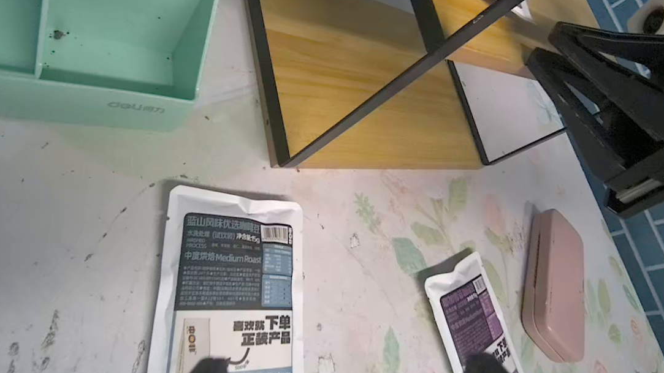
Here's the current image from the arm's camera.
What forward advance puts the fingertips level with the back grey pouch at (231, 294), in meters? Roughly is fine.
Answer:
About 0.12 meters
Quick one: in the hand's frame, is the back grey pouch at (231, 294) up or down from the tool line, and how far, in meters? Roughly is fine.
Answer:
Down by 0.11 meters
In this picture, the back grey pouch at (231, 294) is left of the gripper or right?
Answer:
Left
